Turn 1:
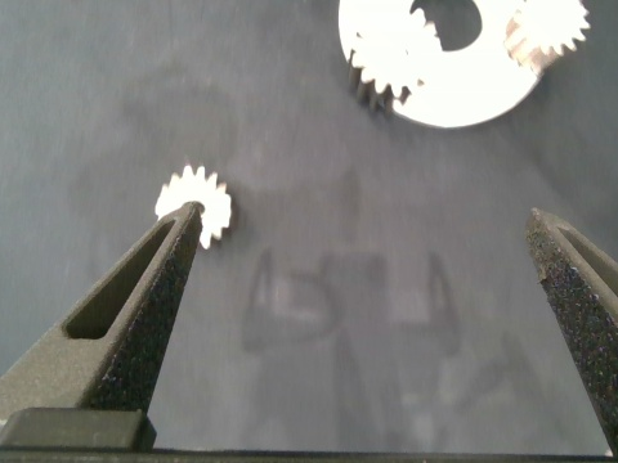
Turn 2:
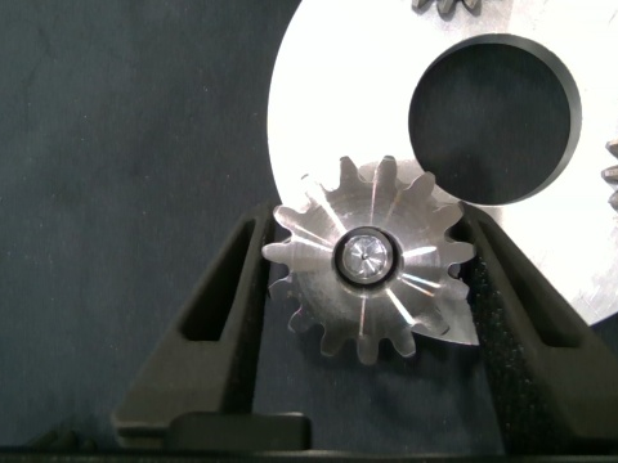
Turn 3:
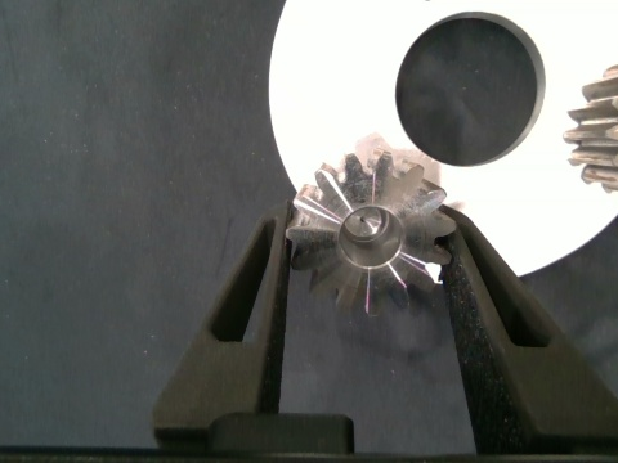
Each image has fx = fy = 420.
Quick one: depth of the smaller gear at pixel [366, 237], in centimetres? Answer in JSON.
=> {"answer_cm": 10.5}
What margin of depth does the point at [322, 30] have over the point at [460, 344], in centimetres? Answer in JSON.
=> {"answer_cm": 4.5}
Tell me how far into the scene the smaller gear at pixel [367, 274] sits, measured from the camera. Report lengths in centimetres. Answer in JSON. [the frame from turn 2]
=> {"answer_cm": 9.6}
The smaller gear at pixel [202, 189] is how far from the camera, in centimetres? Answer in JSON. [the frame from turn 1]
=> {"answer_cm": 24.3}
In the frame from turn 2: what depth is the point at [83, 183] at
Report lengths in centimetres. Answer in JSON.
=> {"answer_cm": 15.2}
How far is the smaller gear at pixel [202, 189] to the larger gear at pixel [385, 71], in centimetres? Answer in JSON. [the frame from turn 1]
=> {"answer_cm": 12.6}
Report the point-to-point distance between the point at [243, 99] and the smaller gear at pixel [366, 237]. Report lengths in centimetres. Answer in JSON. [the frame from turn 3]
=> {"answer_cm": 8.3}
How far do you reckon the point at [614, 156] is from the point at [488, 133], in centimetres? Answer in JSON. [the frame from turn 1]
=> {"answer_cm": 8.7}
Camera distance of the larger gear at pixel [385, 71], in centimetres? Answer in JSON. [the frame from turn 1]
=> {"answer_cm": 24.1}
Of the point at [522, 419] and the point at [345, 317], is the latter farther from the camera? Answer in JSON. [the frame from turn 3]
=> {"answer": true}
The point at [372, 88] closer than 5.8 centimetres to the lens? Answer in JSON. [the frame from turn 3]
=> {"answer": false}
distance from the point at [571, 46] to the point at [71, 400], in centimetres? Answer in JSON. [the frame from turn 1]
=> {"answer_cm": 28.6}
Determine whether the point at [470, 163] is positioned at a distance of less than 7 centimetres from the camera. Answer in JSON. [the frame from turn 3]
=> {"answer": false}
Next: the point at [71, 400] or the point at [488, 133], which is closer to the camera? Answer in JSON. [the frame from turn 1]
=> {"answer": "point at [71, 400]"}
